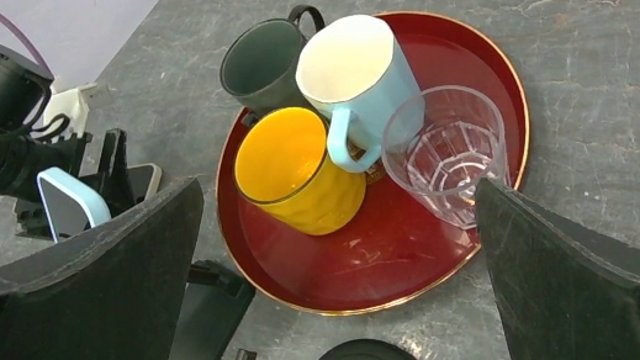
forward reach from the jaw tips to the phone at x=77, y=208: 7 cm
